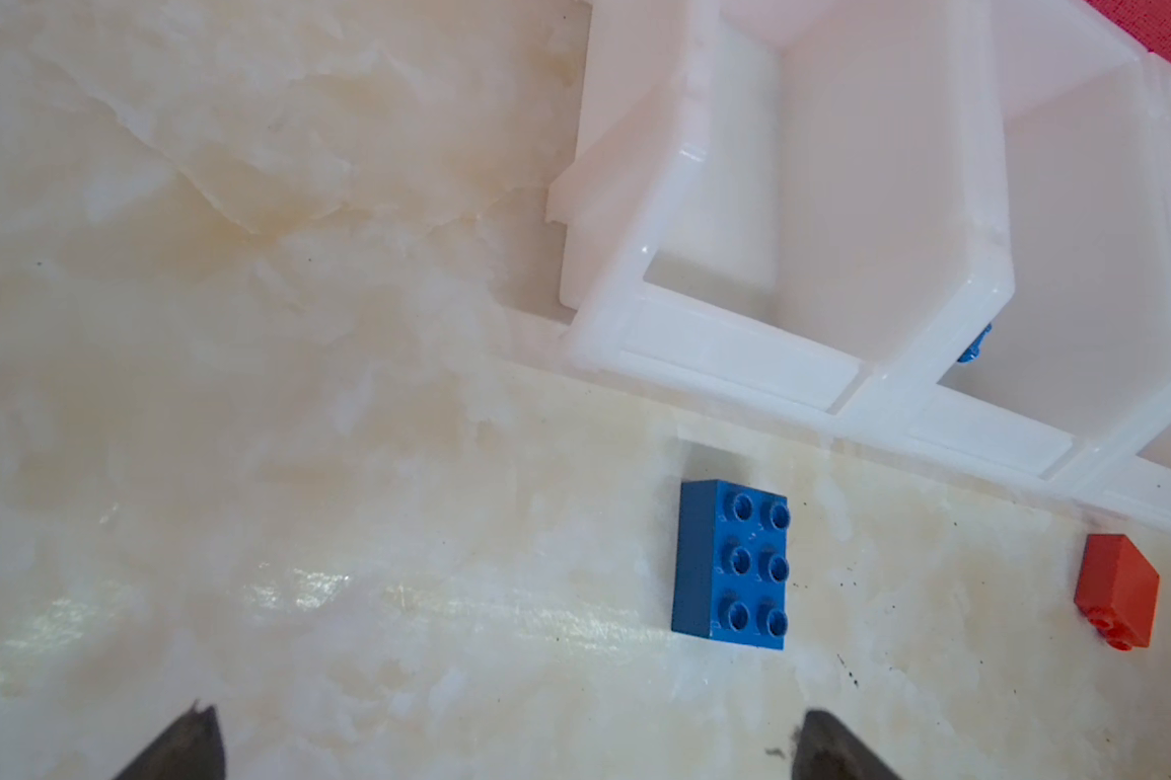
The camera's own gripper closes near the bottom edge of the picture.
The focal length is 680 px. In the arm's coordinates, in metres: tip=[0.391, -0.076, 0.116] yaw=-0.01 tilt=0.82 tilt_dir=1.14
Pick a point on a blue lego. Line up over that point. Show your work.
Blue lego: pixel (734, 572)
Where the gripper would land: (346, 649)
Gap right in the picture ≈ 0.119 m
Gap up in the picture ≈ 0.017 m
Picture right, in the arm's axes = (cos(yaw), sin(yaw)) = (cos(-0.01), sin(-0.01)) = (1.000, -0.010)
Picture up, in the arm's axes = (-sin(yaw), cos(yaw)) = (0.010, 1.000)
Move = gap right · picture right + gap up · picture up = 0.119 · (1.000, -0.010) + 0.017 · (0.010, 1.000) = (0.119, 0.016) m
Goal = tip + move = (0.391, -0.076) + (0.119, 0.016) = (0.510, -0.060) m
Distance to move = √(0.119² + 0.016²) = 0.120 m
Lined up before the move (within 0.02 m)? 0.120 ≥ 0.02, so no
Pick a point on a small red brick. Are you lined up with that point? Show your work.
Small red brick: pixel (1119, 576)
Where the gripper would land: (346, 649)
Gap right in the picture ≈ 0.362 m
Gap up in the picture ≈ 0.012 m
Picture right, in the arm's axes = (cos(yaw), sin(yaw)) = (cos(-0.01), sin(-0.01)) = (1.000, -0.010)
Picture up, in the arm's axes = (-sin(yaw), cos(yaw)) = (0.010, 1.000)
Move = gap right · picture right + gap up · picture up = 0.362 · (1.000, -0.010) + 0.012 · (0.010, 1.000) = (0.362, 0.008) m
Goal = tip + move = (0.391, -0.076) + (0.362, 0.008) = (0.753, -0.068) m
Distance to move = √(0.362² + 0.008²) = 0.362 m
Lined up (within 0.02 m)? 0.362 ≥ 0.02, so no
